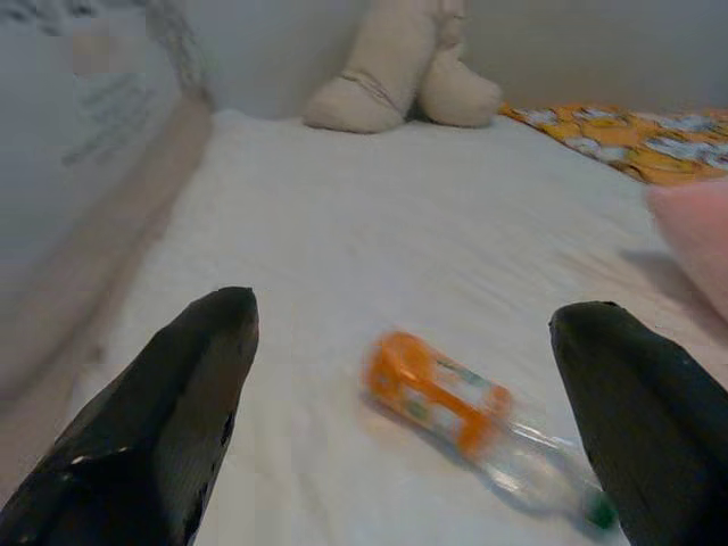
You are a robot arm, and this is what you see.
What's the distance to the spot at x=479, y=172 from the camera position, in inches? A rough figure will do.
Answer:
34 inches.
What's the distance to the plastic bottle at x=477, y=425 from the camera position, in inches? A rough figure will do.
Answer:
12 inches.
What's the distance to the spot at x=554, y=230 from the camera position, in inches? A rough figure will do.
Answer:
26 inches.
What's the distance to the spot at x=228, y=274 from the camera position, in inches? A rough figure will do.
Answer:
20 inches.
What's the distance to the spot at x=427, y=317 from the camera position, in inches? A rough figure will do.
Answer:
18 inches.
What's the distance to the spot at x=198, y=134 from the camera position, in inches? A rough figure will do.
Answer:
36 inches.
